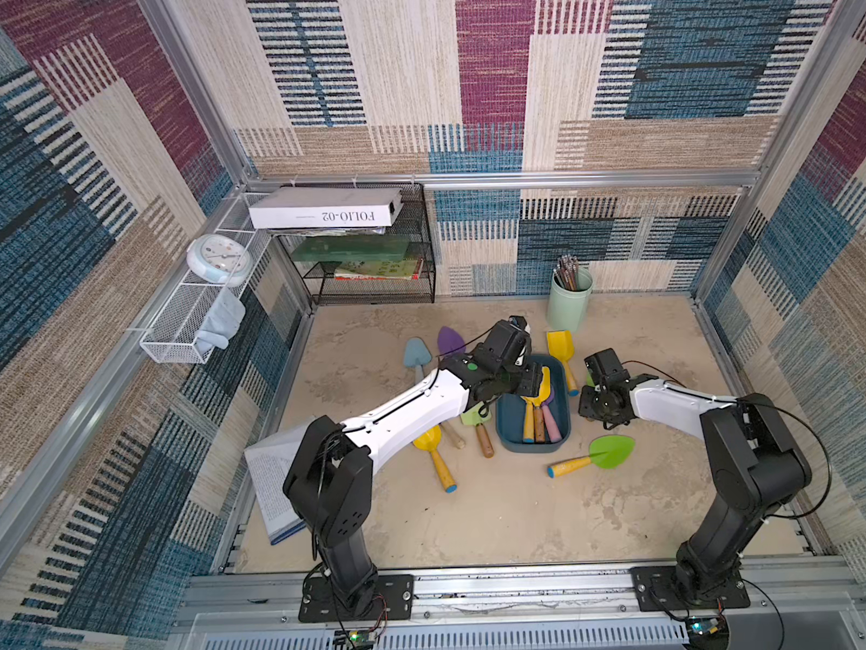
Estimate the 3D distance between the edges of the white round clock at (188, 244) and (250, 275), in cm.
10.9
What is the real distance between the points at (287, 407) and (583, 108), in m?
0.963
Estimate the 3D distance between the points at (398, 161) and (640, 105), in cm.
53.3
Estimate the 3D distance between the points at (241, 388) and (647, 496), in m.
0.931
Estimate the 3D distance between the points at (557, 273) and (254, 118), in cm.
75.3
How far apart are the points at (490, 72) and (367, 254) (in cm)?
45.7
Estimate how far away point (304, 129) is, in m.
0.868
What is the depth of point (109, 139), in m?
0.621
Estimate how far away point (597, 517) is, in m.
0.841
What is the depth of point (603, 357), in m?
0.795
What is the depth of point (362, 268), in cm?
102.2
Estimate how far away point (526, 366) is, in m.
0.765
